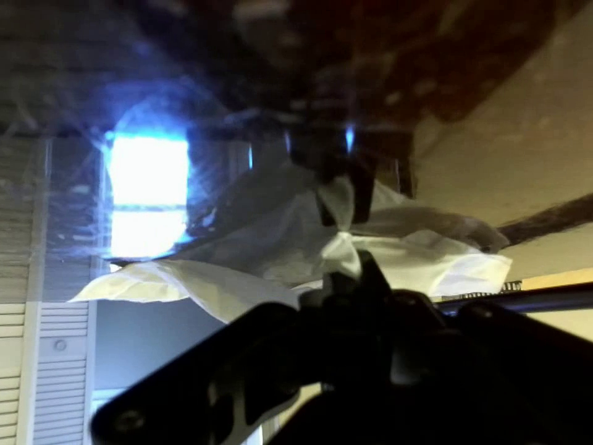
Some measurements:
Which is the more distant of the spot @ (581, 297) and the point at (208, 122)? The spot @ (581, 297).
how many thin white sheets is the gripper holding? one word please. one
Distance of the paper towel @ (343, 252) from camera < 25cm? Yes.
i need the depth for the point at (233, 57)
[centimetres] 6.1cm.
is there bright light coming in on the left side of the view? yes, there's a bright glow on the left.
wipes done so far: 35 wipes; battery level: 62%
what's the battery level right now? the battery level is 62%.
Tell me how far into the scene the point at (309, 73) sits, measured from the camera. [centimetres] 6.7cm.
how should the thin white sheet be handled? pinch it gently so it doesn't tear
